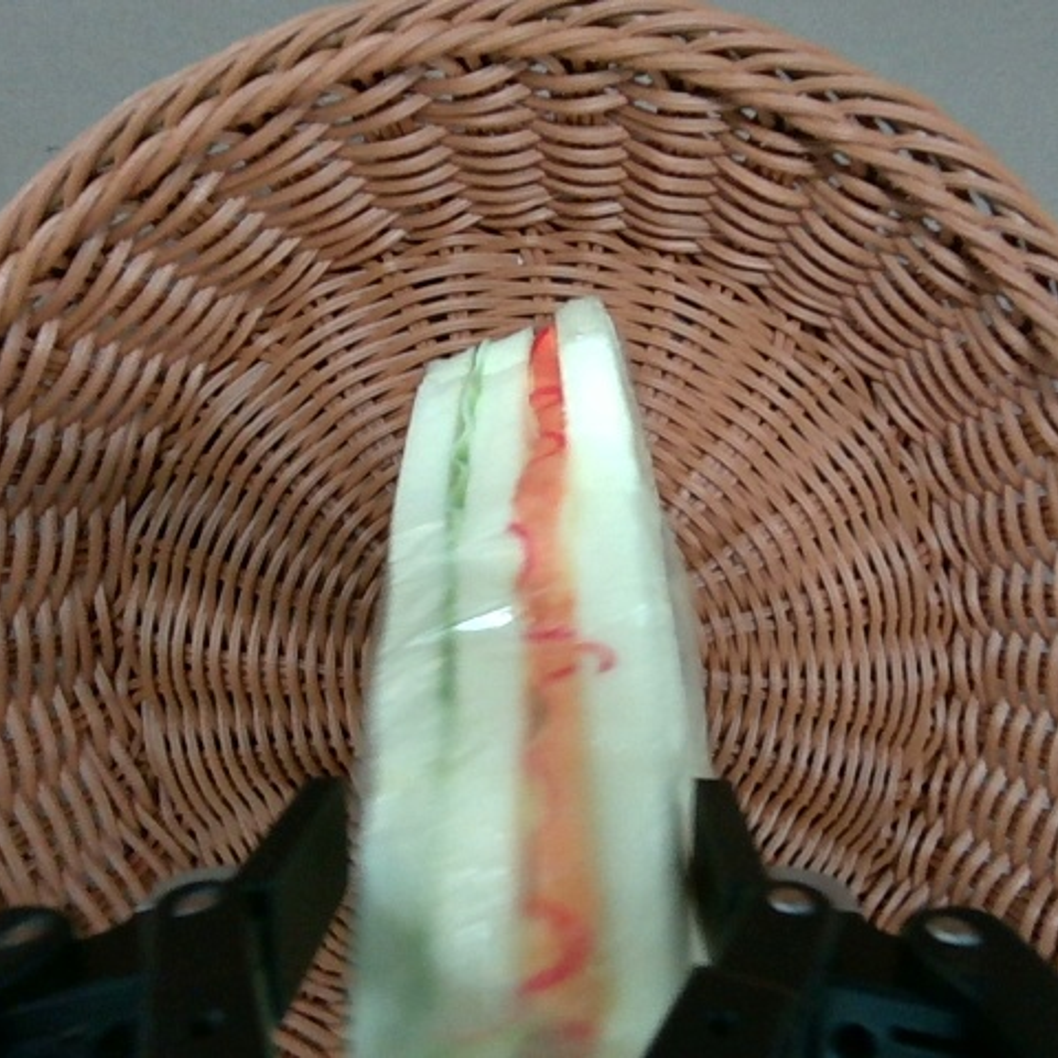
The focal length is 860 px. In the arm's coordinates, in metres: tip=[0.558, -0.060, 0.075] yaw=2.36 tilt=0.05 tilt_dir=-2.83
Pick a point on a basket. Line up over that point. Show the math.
Basket: pixel (937, 516)
Spot straight below the gripper: (524, 814)
Error right in the image ≈ 0.105 m
Error up in the image ≈ 0.051 m
Image right, in the arm's axes = (cos(yaw), sin(yaw)) = (cos(2.36), sin(2.36)) = (-0.710, 0.704)
Image up, in the arm's axes = (-sin(yaw), cos(yaw)) = (-0.704, -0.710)
Move = error right · image right + error up · image up = 0.105 · (-0.710, 0.704) + 0.051 · (-0.704, -0.710) = (-0.110, 0.038) m
Target = tip + move = (0.558, -0.060) + (-0.110, 0.038) = (0.448, -0.022) m
Length of the move = √((-0.110)² + 0.038²) = 0.116 m
Lined up before the move (within 0.02 m)? 0.116 ≥ 0.02, so no
